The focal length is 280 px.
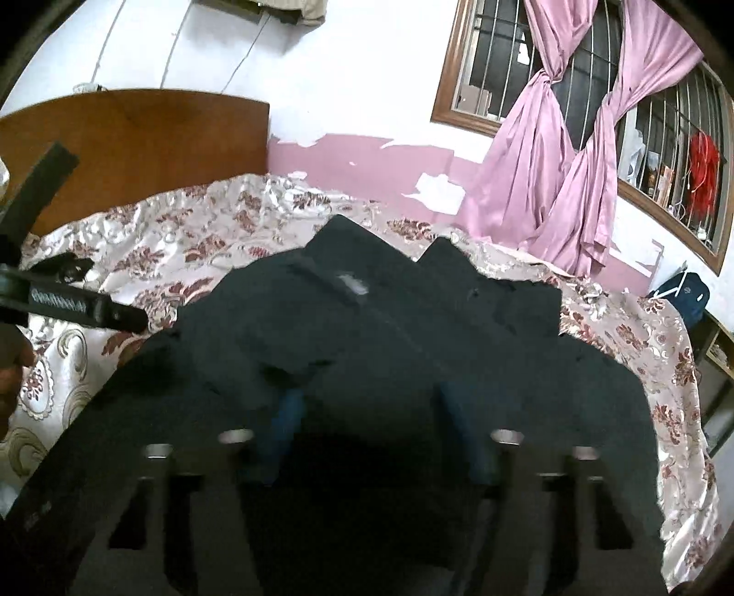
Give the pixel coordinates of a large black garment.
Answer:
(390, 330)

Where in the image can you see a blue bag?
(683, 293)

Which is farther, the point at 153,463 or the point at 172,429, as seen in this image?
the point at 172,429

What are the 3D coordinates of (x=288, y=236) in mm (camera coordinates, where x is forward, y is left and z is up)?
(499, 149, 135)

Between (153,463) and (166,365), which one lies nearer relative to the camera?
(153,463)

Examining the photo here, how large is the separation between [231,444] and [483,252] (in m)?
0.90

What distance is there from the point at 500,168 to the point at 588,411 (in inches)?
41.78

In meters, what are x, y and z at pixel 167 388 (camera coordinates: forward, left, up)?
(0.167, 0.152, -0.059)

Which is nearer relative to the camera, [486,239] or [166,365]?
[166,365]

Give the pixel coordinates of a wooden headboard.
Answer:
(137, 137)

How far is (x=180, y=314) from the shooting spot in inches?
8.71

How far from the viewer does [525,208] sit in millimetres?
956

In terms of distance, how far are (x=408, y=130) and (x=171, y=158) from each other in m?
1.02

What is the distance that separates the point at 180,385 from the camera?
0.17m

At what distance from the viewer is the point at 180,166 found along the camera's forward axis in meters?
0.86

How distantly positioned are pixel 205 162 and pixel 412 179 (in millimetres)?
938

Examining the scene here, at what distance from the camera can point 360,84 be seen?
3.392 ft

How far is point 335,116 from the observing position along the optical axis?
115.1 cm

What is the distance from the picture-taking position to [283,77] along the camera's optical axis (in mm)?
1123

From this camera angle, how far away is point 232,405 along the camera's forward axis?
169 millimetres
